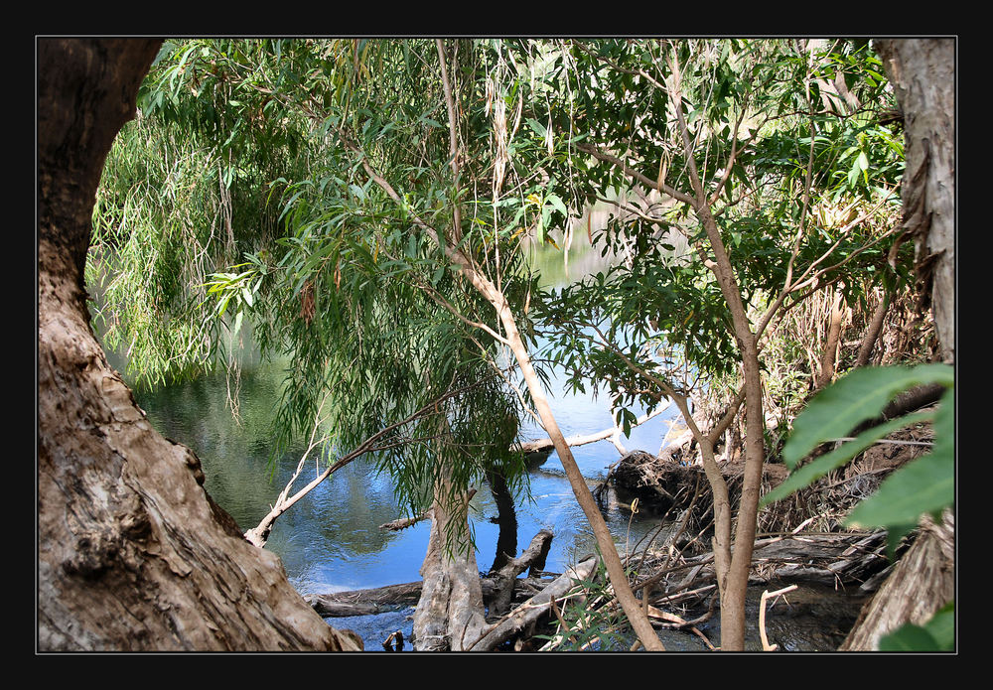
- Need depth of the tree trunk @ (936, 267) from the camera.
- 11.8 ft.
